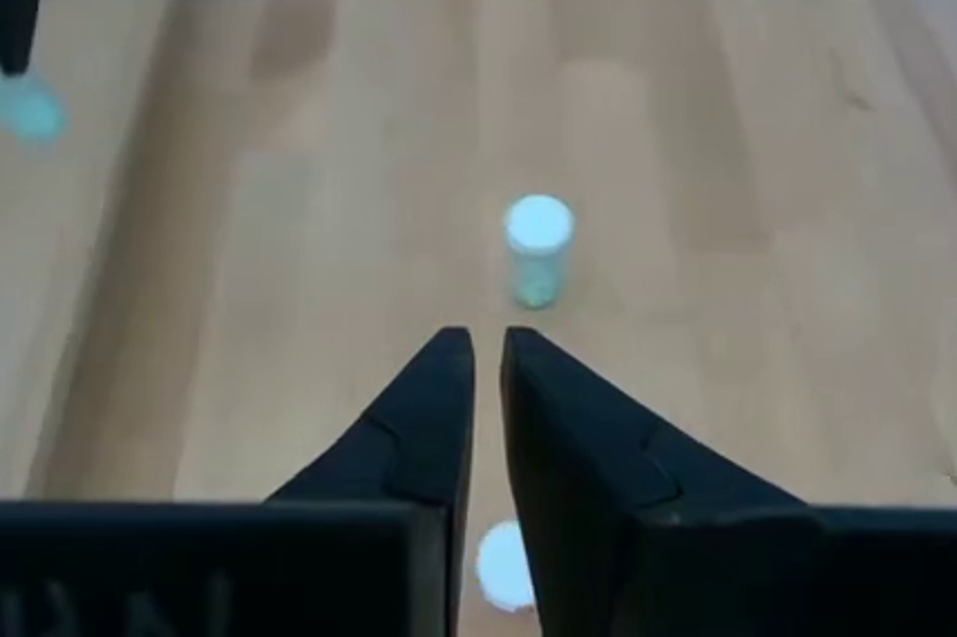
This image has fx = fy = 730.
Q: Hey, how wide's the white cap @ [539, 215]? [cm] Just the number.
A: 2.8
